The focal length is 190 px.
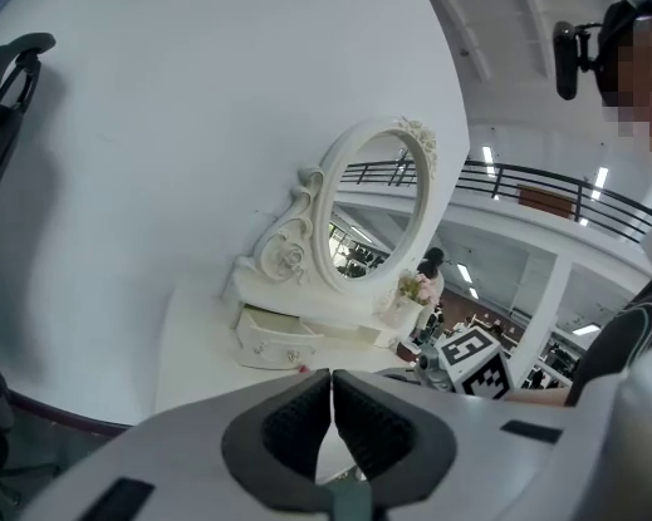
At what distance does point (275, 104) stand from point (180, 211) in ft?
1.142

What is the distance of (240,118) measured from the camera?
1.231 ft

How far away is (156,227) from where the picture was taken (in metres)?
0.347

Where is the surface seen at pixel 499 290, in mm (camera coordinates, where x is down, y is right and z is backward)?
(639, 4037, -3448)

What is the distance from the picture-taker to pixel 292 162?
477 mm

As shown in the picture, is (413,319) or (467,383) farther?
(413,319)

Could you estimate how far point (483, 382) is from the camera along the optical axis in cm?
13.0

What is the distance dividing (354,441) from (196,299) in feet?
1.509

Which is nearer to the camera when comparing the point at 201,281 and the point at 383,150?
the point at 201,281

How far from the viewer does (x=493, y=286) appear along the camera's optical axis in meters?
3.530

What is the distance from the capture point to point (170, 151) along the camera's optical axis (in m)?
0.318

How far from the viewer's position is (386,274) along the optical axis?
773 millimetres

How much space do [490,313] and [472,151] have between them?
3794 millimetres

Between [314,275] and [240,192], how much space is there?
31.4 cm

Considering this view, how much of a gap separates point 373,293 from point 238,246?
1.796 ft

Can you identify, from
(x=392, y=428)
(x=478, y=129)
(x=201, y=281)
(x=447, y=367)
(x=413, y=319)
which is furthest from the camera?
(x=478, y=129)

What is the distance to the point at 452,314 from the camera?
4.208 meters

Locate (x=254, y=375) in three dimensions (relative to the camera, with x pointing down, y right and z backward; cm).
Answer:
(19.8, -12.5, -28.3)

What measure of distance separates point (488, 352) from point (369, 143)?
667mm

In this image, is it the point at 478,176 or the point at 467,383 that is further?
the point at 478,176

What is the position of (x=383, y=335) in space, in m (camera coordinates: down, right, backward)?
(0.306, 0.236, -0.717)

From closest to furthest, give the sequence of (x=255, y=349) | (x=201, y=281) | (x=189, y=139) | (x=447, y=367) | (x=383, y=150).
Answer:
(x=447, y=367)
(x=255, y=349)
(x=189, y=139)
(x=201, y=281)
(x=383, y=150)

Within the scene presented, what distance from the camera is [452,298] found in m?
4.330
